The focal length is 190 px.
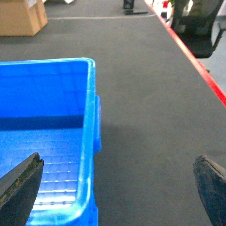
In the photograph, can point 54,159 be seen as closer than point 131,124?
Yes

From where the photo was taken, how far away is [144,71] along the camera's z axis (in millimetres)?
733

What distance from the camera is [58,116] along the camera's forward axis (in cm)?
48.8

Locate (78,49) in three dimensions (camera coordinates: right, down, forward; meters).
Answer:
(-0.162, -0.300, 0.886)

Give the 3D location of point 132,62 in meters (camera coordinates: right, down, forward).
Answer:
(0.080, -0.210, 0.790)

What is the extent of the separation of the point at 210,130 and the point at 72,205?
1.410 feet

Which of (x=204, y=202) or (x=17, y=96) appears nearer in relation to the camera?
(x=204, y=202)

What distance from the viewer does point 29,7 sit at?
960 millimetres

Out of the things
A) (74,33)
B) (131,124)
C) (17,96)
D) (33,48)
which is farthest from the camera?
(74,33)

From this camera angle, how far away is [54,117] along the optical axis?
485 mm

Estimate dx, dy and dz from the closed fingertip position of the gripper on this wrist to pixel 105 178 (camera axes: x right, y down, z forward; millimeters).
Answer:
(-18, 107, 274)

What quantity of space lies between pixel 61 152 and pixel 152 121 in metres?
0.248

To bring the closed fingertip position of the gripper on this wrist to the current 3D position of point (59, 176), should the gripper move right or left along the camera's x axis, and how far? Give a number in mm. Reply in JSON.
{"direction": "left", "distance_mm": 110}

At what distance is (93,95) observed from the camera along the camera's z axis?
0.314m

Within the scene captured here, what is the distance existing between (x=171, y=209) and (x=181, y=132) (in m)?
0.203

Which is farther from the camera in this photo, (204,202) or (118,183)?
(118,183)

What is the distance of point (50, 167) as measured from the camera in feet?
1.251

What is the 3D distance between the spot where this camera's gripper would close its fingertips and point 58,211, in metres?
0.104

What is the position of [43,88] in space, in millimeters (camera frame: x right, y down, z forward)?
(-160, -56, 429)

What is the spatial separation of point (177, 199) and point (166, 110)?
263mm

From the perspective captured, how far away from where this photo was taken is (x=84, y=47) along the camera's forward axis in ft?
2.988

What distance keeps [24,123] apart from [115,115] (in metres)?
0.241

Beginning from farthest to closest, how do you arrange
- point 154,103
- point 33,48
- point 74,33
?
point 74,33
point 33,48
point 154,103

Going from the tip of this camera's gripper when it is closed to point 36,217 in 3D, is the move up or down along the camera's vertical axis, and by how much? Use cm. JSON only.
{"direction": "down", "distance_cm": 7.1}

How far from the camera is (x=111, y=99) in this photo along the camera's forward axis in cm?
58.2

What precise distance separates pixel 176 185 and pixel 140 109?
239mm

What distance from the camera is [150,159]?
41.3 centimetres
